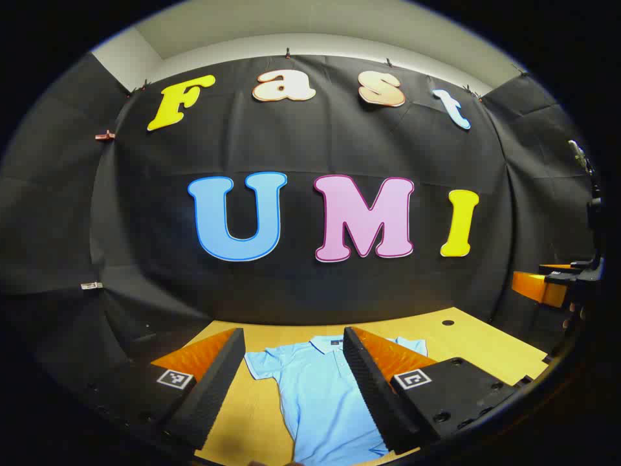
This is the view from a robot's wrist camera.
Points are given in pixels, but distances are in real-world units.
Q1. need distance the spot at (x=228, y=195) to the spot at (x=299, y=308)
Round it.
A1. 20 inches

Q2. How far away does the spot at (x=219, y=162) sit from the point where this was shot? Round it.
A2. 24 inches

Q3. Need depth of the spot at (x=415, y=173) from the camera. Round it.
A3. 27 inches

